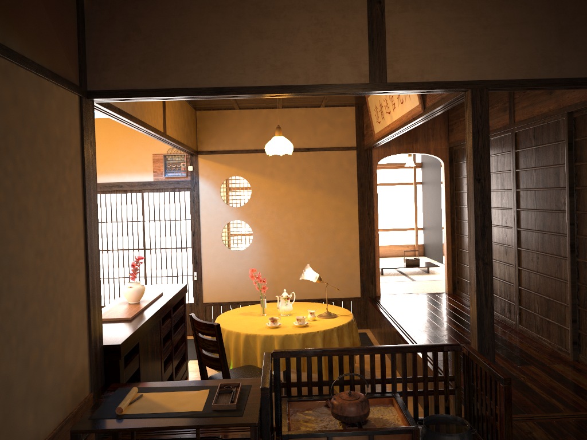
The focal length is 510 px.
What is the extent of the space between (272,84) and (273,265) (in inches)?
165

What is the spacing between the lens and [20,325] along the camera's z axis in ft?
7.09

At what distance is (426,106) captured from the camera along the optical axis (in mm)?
3941

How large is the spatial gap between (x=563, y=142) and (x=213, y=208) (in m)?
4.29

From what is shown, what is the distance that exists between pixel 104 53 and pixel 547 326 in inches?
165

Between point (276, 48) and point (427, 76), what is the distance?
91 centimetres

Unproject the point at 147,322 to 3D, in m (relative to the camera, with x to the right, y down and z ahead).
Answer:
(-1.07, 0.85, 3.71)

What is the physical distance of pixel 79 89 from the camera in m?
2.84

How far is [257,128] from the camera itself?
686 cm

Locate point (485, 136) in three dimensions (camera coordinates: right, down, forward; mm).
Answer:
(1139, -410, 3010)

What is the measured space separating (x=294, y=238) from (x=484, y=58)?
167 inches

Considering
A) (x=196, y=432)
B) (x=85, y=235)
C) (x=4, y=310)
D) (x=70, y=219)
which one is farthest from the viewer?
(x=85, y=235)

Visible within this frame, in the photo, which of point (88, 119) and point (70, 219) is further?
point (88, 119)

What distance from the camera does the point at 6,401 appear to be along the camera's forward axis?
2.03 metres

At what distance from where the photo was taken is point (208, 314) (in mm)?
6873

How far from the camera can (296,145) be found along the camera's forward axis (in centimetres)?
687

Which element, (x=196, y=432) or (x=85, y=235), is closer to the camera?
(x=196, y=432)

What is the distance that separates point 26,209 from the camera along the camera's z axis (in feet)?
7.35

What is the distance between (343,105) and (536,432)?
188 inches

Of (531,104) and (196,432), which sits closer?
(196,432)

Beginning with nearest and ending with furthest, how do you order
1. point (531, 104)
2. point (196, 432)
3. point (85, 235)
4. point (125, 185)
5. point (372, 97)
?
point (196, 432)
point (85, 235)
point (531, 104)
point (372, 97)
point (125, 185)

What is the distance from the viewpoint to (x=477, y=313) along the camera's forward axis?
119 inches

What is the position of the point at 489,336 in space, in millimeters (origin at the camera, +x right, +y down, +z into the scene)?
(1171, 780, 3029)
